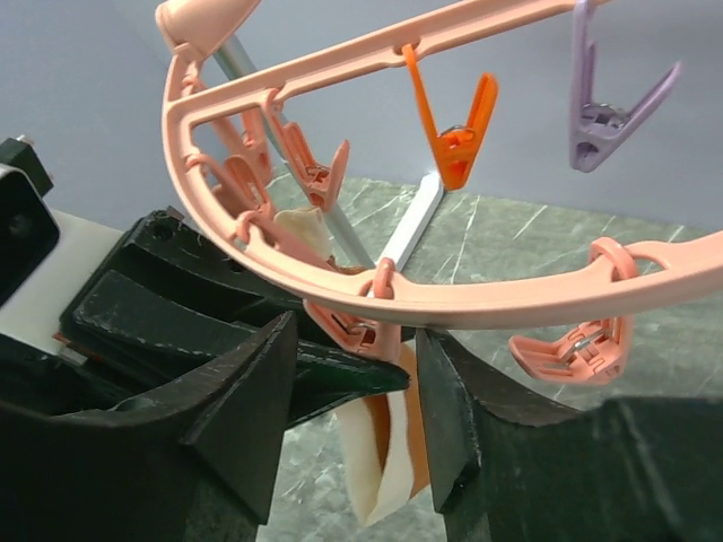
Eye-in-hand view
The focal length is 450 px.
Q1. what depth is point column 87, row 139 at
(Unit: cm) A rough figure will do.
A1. 71 cm

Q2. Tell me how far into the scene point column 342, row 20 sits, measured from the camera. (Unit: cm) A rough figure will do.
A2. 51 cm

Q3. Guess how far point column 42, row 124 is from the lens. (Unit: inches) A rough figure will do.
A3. 26 in

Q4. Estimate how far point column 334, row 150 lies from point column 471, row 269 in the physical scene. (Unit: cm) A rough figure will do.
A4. 31 cm

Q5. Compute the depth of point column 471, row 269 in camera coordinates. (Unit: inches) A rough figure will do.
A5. 22 in

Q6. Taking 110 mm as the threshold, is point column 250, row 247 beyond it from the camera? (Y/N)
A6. Y

